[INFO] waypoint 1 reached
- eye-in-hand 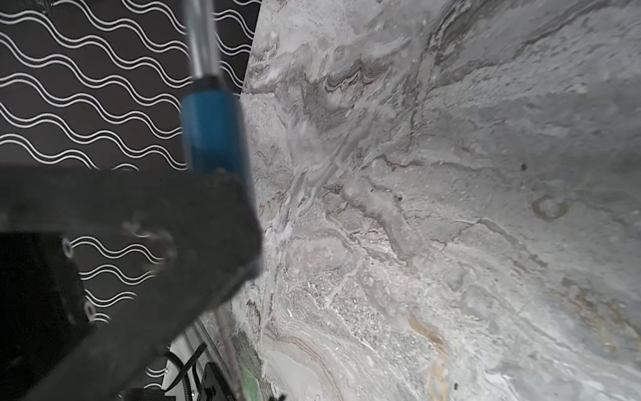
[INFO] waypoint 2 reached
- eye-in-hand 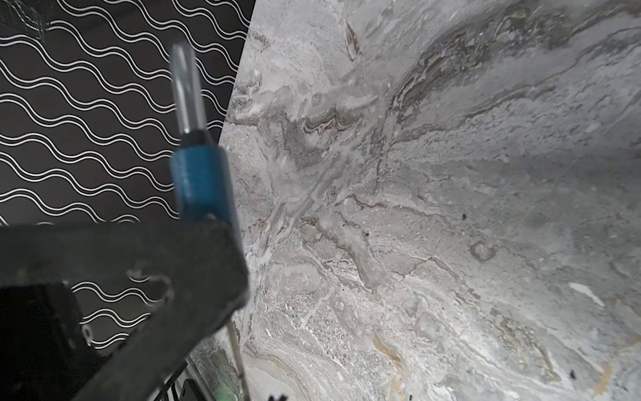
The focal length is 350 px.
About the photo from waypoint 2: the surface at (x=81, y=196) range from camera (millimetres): 518
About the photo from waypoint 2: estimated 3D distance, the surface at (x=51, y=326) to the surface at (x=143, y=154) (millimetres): 549
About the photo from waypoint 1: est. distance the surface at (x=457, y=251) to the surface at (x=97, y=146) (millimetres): 530
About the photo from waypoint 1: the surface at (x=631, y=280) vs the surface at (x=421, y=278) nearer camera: surface at (x=631, y=280)
